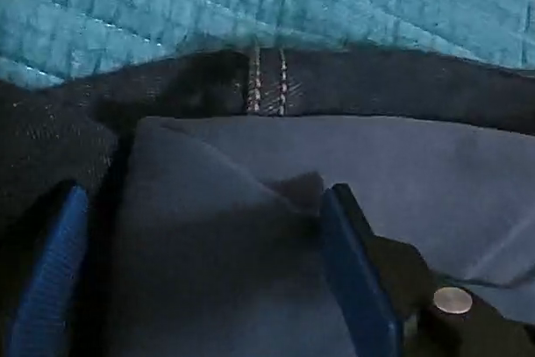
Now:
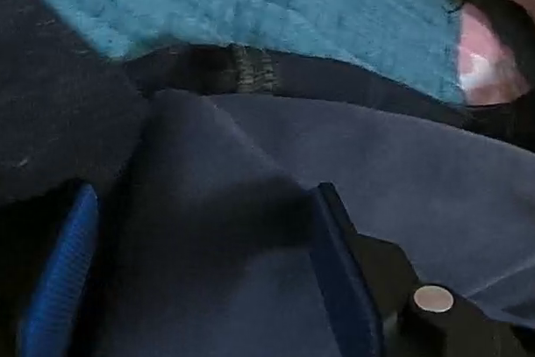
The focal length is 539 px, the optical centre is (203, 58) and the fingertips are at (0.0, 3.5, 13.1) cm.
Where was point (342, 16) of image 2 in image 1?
out of view
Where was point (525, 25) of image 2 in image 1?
out of view
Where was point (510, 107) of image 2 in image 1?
out of view
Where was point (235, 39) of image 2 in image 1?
[276, 27]
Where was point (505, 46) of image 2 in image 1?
out of view
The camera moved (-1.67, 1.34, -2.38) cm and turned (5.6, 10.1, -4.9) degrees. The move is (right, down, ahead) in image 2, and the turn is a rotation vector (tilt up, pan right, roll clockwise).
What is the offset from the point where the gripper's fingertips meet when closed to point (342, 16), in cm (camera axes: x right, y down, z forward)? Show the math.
In image 1: out of view, so can't triangulate
Depth ≈ 20.7 cm
Right of the camera ≈ 5.5 cm
Down from the camera ≈ -1.7 cm
From the fingertips = (right, down, depth) − fingertips = (5.5, -1.7, 20.7) − (0.0, 3.5, 13.1) = (5.5, -5.2, 7.6) cm
Between the fingers? no
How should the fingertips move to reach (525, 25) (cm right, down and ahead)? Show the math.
In image 1: out of view, so can't triangulate
Depth ≈ 26.3 cm
Right of the camera ≈ 18.1 cm
Down from the camera ≈ -1.8 cm
From the fingertips = (right, down, depth) − fingertips = (18.1, -1.8, 26.3) − (0.0, 3.5, 13.1) = (18.1, -5.3, 13.2) cm
Between the fingers? no
